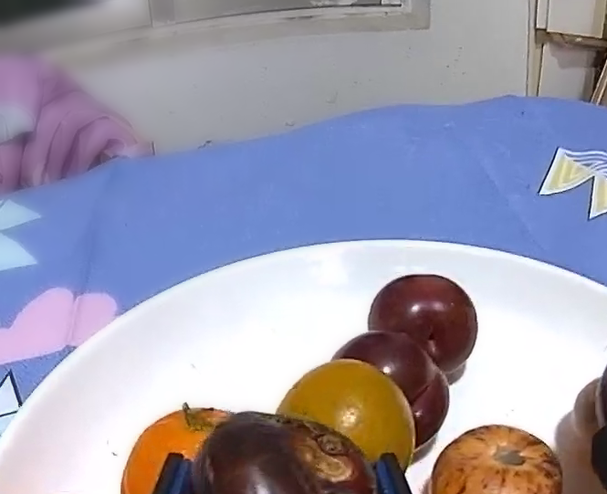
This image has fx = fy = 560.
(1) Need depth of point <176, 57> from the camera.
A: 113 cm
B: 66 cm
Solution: A
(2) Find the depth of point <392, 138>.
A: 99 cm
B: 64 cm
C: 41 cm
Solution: C
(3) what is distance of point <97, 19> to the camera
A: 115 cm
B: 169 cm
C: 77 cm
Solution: A
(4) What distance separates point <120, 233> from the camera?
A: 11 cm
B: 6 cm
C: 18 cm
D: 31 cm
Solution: D
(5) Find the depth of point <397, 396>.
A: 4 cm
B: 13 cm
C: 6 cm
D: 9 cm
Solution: B
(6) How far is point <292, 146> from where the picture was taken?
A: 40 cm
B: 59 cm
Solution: A
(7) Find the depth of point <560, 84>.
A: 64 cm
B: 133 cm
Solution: B
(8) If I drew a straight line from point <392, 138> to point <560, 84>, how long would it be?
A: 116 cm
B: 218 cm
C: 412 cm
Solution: A
